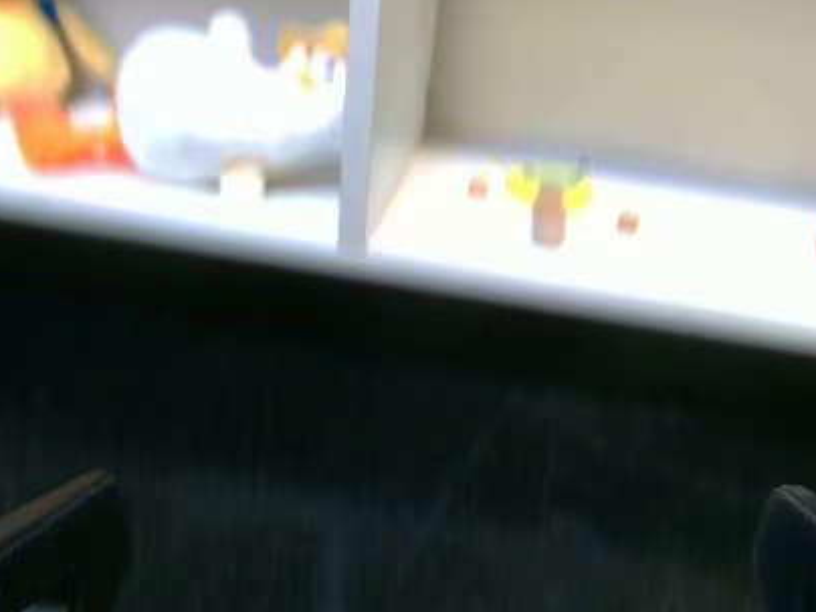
gap between jaw tips and the white plush at (235, 99)?

258 mm

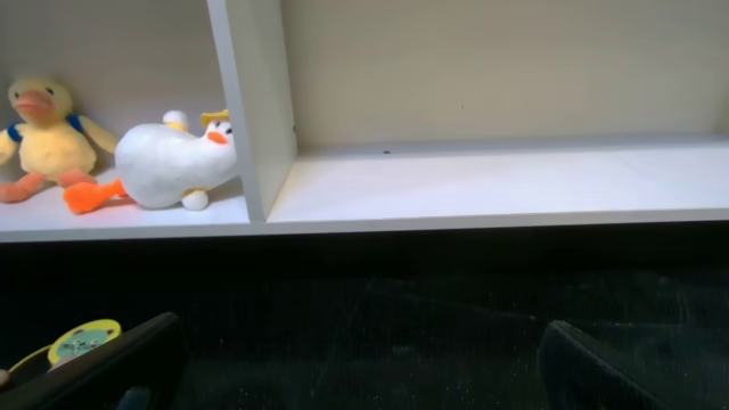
gap between jaw tips and the yellow plush duck at (46, 136)?

443 mm

